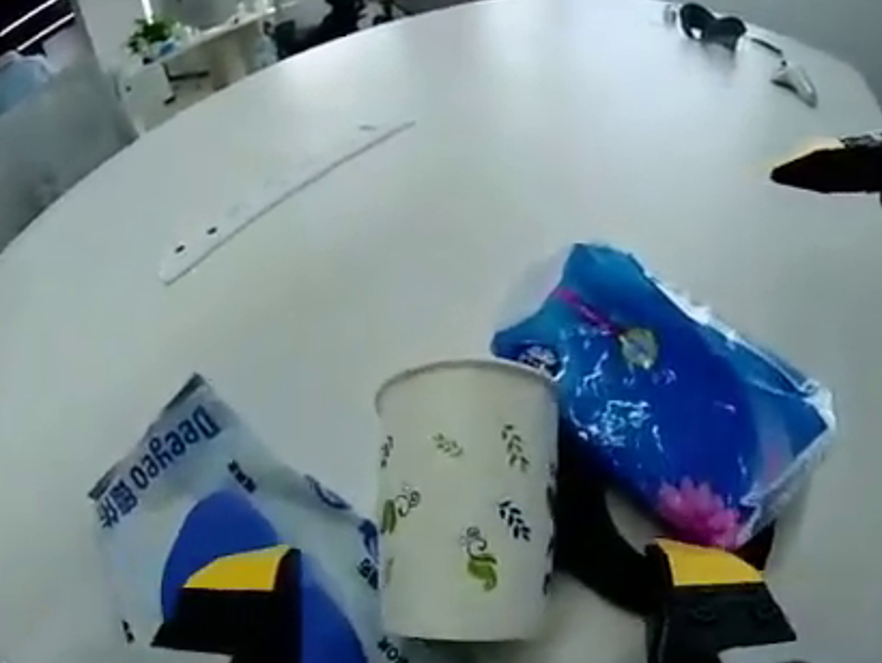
If the blue tissue pack at <708, 427> and the paper cup at <470, 427> swapped places, would the blue tissue pack at <708, 427> end up farther left in the picture? Answer: yes
With x increasing toward the image's left edge, which of the paper cup at <470, 427> or the blue tissue pack at <708, 427> has the smaller x? Answer: the blue tissue pack
